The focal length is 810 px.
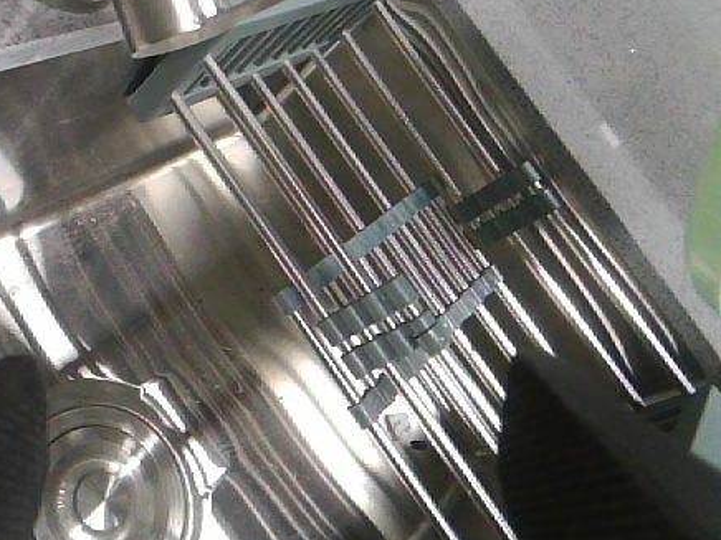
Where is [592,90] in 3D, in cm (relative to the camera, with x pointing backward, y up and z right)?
(-63.1, 13.6, 17.4)

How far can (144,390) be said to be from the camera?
0.495 metres

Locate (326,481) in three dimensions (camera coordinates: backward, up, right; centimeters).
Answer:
(-56.5, -14.1, -2.3)

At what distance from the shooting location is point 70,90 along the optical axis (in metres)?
0.354

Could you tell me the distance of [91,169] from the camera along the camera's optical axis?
46.9 cm

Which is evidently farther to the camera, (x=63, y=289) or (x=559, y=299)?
(x=559, y=299)

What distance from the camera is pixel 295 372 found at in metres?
0.577

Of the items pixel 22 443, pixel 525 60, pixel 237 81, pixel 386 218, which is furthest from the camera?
pixel 525 60

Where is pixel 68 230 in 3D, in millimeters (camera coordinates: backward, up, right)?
(-494, 24, -180)

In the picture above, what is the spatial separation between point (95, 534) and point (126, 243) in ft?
0.575

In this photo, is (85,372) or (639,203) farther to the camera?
(639,203)

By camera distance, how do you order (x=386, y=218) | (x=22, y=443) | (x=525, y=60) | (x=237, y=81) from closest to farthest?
(x=22, y=443) < (x=237, y=81) < (x=386, y=218) < (x=525, y=60)

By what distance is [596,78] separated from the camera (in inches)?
25.47

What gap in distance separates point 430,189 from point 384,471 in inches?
8.06

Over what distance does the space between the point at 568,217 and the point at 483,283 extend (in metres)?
0.073

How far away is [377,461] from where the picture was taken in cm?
60.0

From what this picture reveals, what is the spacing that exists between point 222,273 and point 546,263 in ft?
0.710

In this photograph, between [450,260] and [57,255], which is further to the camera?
[450,260]

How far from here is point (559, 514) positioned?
10.7 cm

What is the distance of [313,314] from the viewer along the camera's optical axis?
0.434 m

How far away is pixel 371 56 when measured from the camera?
54.5 centimetres

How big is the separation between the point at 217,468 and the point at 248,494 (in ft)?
0.087

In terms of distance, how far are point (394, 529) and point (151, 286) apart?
23.9 centimetres
